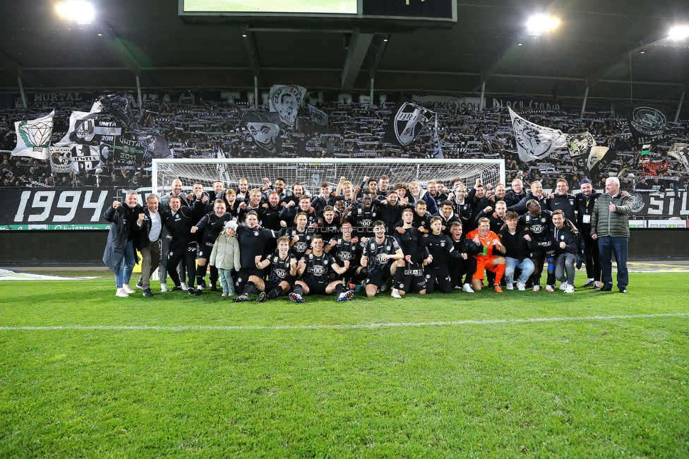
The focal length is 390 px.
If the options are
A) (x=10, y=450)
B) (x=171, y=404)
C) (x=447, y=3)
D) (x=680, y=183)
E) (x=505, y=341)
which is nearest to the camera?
(x=10, y=450)

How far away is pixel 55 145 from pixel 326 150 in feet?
36.5

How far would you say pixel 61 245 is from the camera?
14.5 meters

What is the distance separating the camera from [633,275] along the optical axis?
9461mm

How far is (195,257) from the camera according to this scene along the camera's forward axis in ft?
23.1

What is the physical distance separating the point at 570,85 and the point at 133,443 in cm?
2156

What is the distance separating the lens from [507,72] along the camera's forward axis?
17.0 m

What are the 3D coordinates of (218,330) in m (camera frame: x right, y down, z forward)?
(-1.36, 1.09, 4.19)

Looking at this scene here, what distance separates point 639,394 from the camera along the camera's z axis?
8.42 feet

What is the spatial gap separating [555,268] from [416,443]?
6.06 metres

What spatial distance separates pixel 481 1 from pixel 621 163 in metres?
10.7

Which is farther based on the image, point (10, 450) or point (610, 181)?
point (610, 181)

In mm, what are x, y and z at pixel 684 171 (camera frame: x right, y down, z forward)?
(15575, -2636, 17828)

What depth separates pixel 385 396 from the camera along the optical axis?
2.56 m

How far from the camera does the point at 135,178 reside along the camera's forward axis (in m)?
15.7

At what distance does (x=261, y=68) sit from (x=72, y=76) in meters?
8.22

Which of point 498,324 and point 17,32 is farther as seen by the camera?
point 17,32

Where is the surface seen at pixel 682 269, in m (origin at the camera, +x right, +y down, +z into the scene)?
(9.88, 1.16, 11.35)

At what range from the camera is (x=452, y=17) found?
6312 millimetres

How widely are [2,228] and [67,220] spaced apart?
2317mm

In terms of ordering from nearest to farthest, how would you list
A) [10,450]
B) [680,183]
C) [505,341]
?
1. [10,450]
2. [505,341]
3. [680,183]

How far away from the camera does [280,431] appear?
2.14 metres

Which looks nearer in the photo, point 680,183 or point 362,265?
point 362,265
